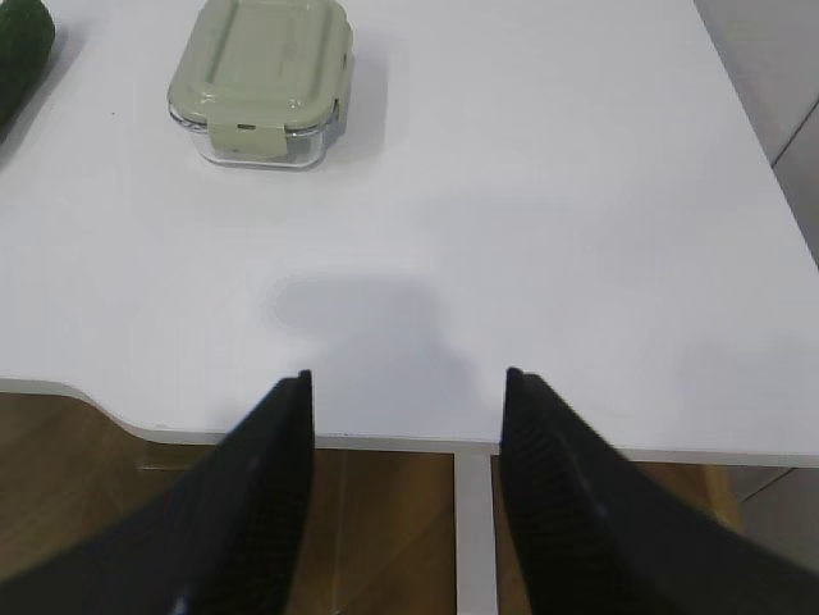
The along-axis distance from the fingertips to the lid works out to 30.5 centimetres.
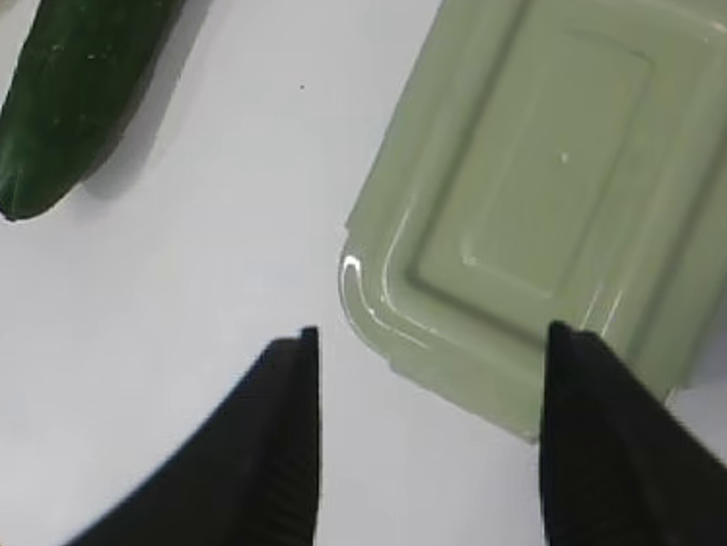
The along-axis distance from the fingertips to the lid works out to 13.7 centimetres.
